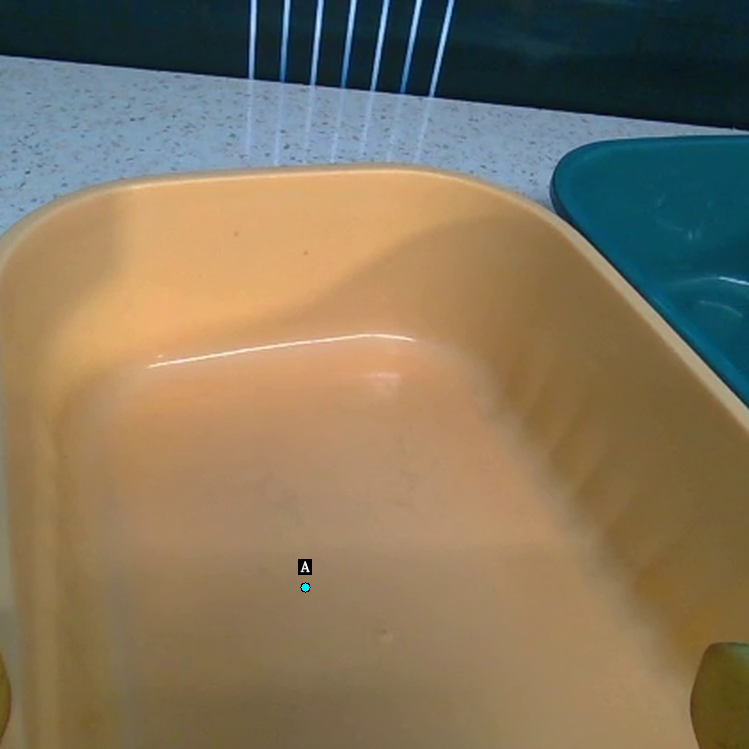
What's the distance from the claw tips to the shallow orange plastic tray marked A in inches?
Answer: about 3.6 in
